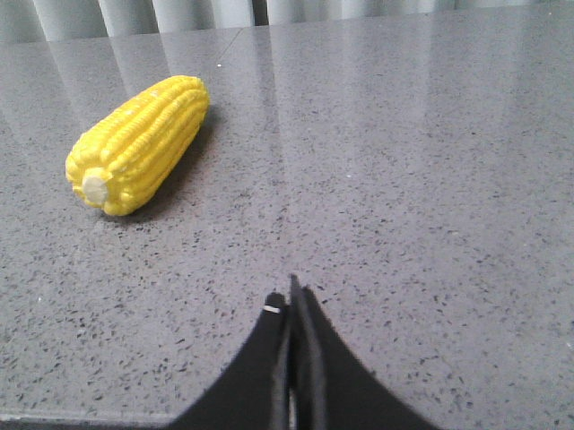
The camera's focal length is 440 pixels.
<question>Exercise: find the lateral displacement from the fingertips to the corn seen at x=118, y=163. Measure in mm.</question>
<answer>Close to 92 mm left.</answer>
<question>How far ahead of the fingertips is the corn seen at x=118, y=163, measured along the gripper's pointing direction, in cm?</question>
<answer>Around 12.9 cm forward.</answer>
